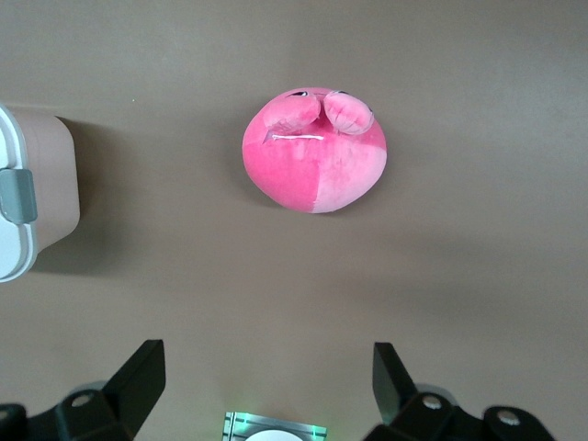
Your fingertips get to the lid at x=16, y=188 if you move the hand 12.2 inches to the left, 2.7 inches up and 10.1 inches forward.
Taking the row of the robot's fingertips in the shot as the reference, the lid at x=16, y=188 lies above it.
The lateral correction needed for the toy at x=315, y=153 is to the right.
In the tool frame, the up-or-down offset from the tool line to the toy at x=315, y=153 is 4.3 inches up.
